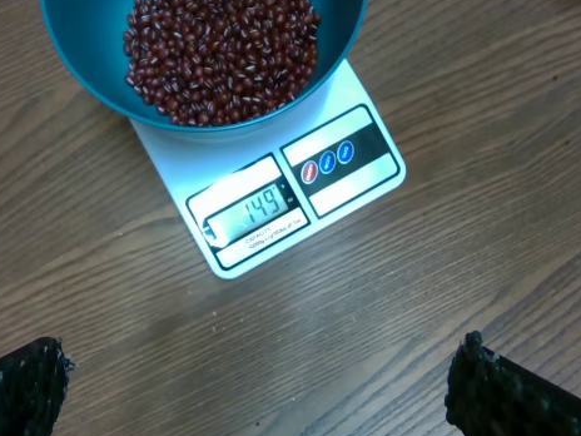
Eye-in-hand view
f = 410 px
### What planar nudge makes the fingers point straight at the blue bowl seen at (x=77, y=54)?
left by 9.7 cm, then up by 5.6 cm

### How far would the fingers have to move in a straight line to touch the white scale seen at (x=365, y=154)?
21.3 cm

### if the hand moves 8 cm straight ahead, does it still fall short of the blue bowl seen at (x=77, y=54)
Reply YES or NO.
YES

